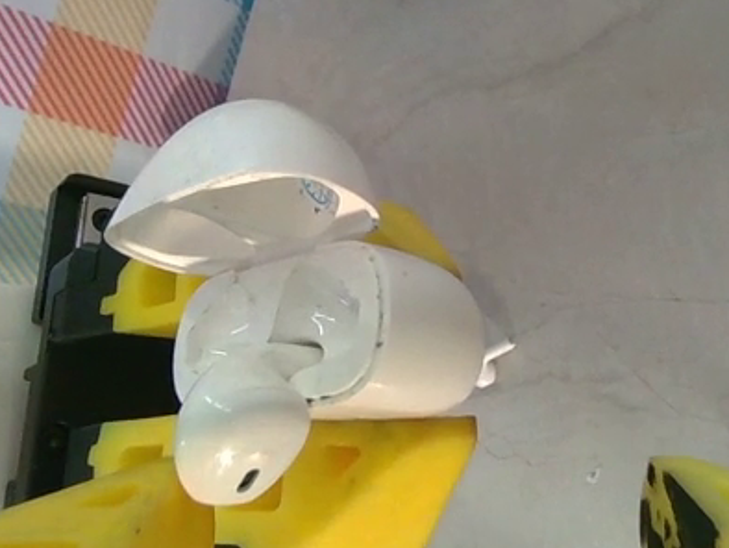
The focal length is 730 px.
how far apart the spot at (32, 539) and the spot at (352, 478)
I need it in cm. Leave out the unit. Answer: 4.2
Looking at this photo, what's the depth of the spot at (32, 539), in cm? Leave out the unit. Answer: 7.4
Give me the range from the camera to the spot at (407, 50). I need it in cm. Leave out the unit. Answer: 51.5
